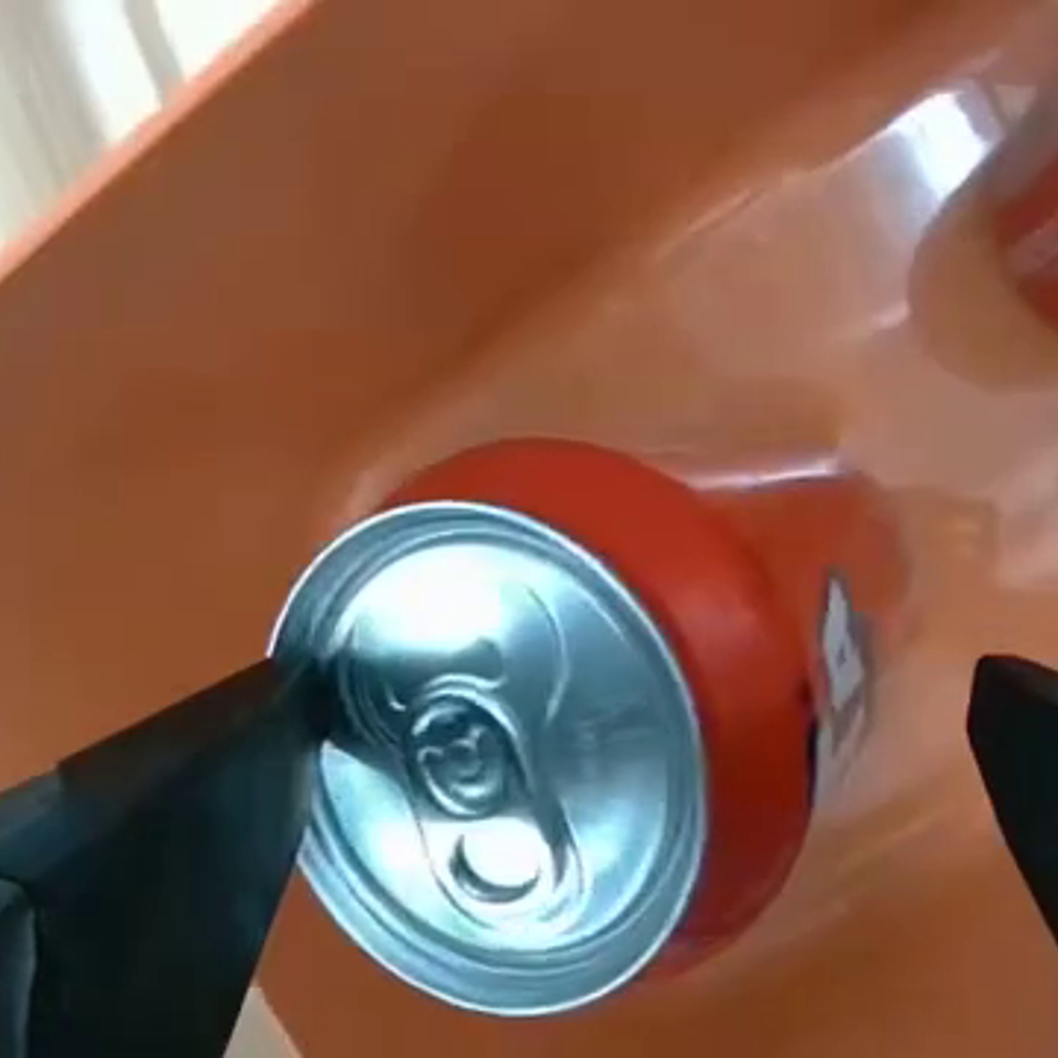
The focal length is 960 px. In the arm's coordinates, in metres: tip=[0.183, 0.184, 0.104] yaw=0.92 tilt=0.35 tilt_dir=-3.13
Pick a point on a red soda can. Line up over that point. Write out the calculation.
Red soda can: at (583, 627)
Going straight down, the gripper lands at: (656, 699)
Offset right in the picture ≈ -0.006 m
Offset up in the picture ≈ 0.010 m
Picture right, in the arm's axes = (cos(yaw), sin(yaw)) = (cos(0.92), sin(0.92)) = (0.606, 0.796)
Picture up, in the arm's axes = (-sin(yaw), cos(yaw)) = (-0.796, 0.606)
Move = offset right × picture right + offset up × picture up = -0.006 × (0.606, 0.796) + 0.010 × (-0.796, 0.606) = (-0.012, 0.001) m
Target = tip + move = (0.183, 0.184) + (-0.012, 0.001) = (0.171, 0.185) m
Distance to move = √((-0.012)² + 0.001²) = 0.012 m
Lined up before the move (within 0.02 m)? 0.012 < 0.02, so yes
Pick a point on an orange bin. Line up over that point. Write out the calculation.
Orange bin: at (583, 218)
Going straight down, the gripper lands at: (656, 699)
Offset right in the picture ≈ -0.027 m
Offset up in the picture ≈ 0.075 m
Picture right, in the arm's axes = (cos(yaw), sin(yaw)) = (cos(0.92), sin(0.92)) = (0.606, 0.796)
Picture up, in the arm's axes = (-sin(yaw), cos(yaw)) = (-0.796, 0.606)
Move = offset right × picture right + offset up × picture up = -0.027 × (0.606, 0.796) + 0.075 × (-0.796, 0.606) = (-0.076, 0.024) m
Target = tip + move = (0.183, 0.184) + (-0.076, 0.024) = (0.107, 0.208) m
Distance to move = √((-0.076)² + 0.024²) = 0.080 m
Lined up before the move (within 0.02 m)? 0.080 ≥ 0.02, so no
